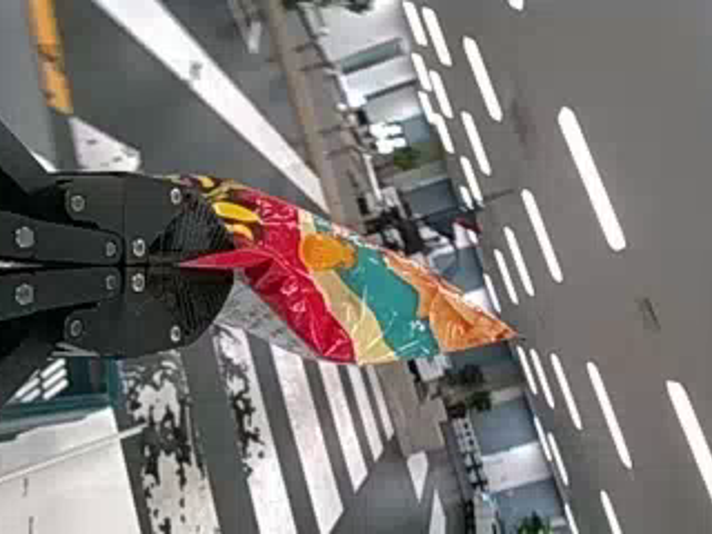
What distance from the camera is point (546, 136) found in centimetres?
488.3

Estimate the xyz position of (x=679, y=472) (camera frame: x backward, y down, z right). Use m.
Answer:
(-4.084, 1.831, 2.873)

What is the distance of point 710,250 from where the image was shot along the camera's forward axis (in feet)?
8.570

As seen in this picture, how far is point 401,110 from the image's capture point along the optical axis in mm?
14823

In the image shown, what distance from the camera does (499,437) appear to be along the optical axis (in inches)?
536.62

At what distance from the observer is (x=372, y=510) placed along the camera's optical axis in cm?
416.4

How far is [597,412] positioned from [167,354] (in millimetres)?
6113

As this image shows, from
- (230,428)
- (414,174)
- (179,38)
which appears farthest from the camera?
(414,174)

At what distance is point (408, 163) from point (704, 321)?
41.603ft

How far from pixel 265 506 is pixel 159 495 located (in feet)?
2.756

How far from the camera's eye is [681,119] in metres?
2.513

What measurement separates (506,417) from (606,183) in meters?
11.420

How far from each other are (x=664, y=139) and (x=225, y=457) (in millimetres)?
2979

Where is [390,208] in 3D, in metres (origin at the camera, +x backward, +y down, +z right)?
(-9.294, -1.139, 0.680)

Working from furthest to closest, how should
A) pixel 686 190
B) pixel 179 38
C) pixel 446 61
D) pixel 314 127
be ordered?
pixel 446 61 > pixel 314 127 > pixel 179 38 > pixel 686 190

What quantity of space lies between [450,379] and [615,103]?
12092 millimetres

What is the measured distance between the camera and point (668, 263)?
3137 millimetres

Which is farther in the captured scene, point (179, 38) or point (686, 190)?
point (179, 38)

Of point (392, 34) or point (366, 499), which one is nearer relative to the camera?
point (366, 499)

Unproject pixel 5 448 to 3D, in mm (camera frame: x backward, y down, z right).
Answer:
(-488, 177, -340)

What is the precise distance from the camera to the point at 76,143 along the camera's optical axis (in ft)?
6.443

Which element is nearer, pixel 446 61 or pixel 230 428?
pixel 230 428

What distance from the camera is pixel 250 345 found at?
290.8 centimetres
